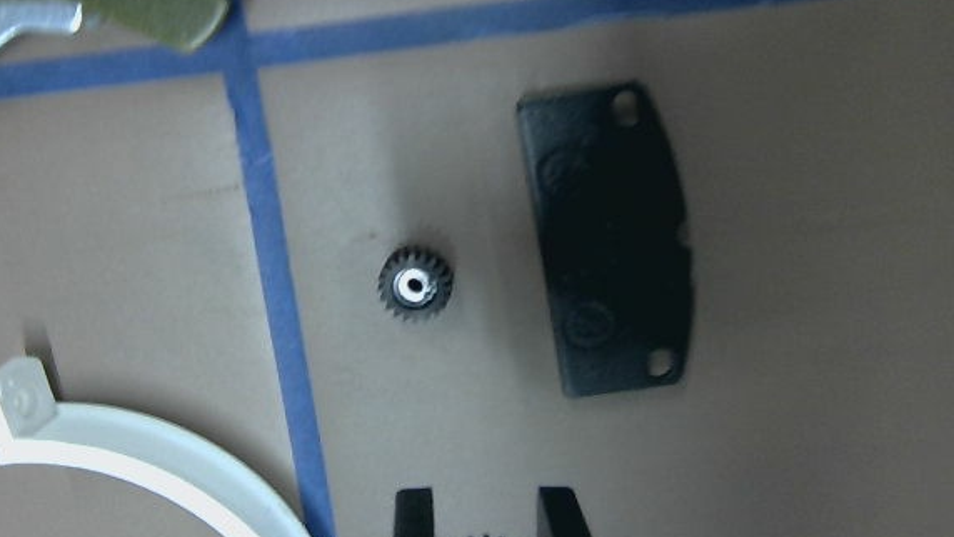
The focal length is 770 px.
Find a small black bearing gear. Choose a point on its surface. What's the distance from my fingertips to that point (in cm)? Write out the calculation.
Where the fingertips would meet: at (484, 535), depth ≈ 16.0 cm
Small black bearing gear: at (414, 284), depth ≈ 22.8 cm
Ahead = object depth - fingertip depth = 22.8 - 16.0 = 6.8 cm
Right of the fingertips ≈ -1.5 cm
Down from the fingertips ≈ -5.0 cm
Straight-line distance = sqrt(ahead^2 + right^2 + down^2) = sqrt(6.8^2 + (-1.5)^2 + (-5.0)^2) = 8.6 cm
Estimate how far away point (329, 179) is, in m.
0.228
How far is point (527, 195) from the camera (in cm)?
22.4
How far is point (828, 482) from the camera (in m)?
0.239
